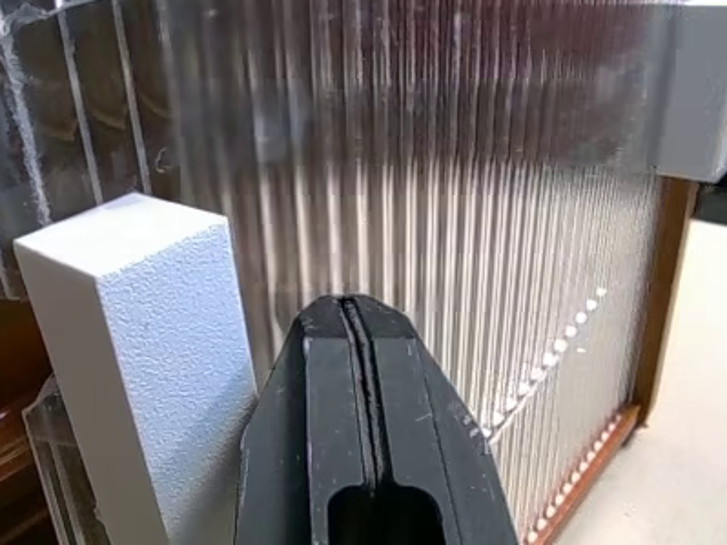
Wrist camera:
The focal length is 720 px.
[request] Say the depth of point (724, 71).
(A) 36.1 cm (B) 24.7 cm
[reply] (B) 24.7 cm
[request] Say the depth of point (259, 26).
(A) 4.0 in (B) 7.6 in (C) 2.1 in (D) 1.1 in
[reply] (A) 4.0 in
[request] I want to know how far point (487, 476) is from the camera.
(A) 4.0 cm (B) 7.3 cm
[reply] (B) 7.3 cm
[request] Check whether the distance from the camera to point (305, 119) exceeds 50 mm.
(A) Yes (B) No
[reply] (A) Yes
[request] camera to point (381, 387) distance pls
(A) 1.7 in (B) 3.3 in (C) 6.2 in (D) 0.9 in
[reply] (B) 3.3 in
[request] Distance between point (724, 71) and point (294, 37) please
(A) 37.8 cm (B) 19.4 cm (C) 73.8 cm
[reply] (B) 19.4 cm
